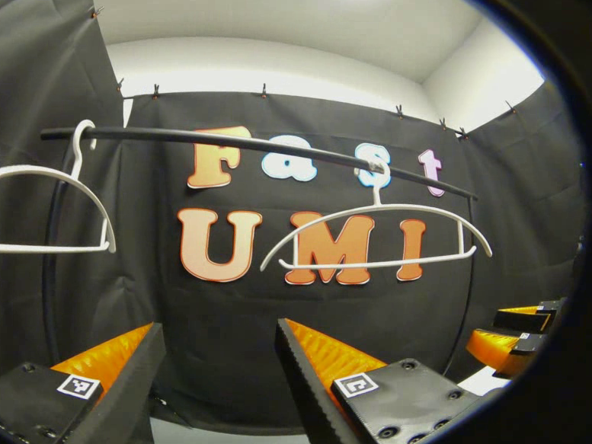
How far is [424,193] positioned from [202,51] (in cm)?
210.4

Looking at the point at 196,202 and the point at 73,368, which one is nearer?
the point at 73,368

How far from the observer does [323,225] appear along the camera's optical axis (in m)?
0.911

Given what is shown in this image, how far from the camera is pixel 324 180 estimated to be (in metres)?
0.964

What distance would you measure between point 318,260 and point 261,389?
0.689m

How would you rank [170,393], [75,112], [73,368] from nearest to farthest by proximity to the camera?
[73,368] → [75,112] → [170,393]

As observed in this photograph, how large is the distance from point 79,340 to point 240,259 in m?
0.667

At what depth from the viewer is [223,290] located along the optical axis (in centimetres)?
84.0

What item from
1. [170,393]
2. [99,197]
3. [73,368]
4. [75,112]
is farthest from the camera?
[170,393]

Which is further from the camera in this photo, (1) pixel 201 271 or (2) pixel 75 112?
(1) pixel 201 271

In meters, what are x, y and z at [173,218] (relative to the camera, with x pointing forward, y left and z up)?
(0.850, 0.469, 0.015)

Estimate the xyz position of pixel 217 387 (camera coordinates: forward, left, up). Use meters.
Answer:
(0.800, 0.265, -0.832)

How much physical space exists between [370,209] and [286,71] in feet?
6.319

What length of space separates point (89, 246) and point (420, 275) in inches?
50.61

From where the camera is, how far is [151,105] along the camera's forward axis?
904 millimetres

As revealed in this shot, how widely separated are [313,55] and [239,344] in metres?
2.513

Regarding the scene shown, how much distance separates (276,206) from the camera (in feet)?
3.003

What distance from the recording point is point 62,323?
1.277ft

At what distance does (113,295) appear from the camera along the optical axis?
0.654 m

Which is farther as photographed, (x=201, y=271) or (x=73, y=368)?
(x=201, y=271)

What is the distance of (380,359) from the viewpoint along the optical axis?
90.4cm

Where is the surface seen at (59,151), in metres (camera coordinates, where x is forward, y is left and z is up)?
(0.386, 0.604, 0.218)

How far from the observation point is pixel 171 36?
58.12 inches
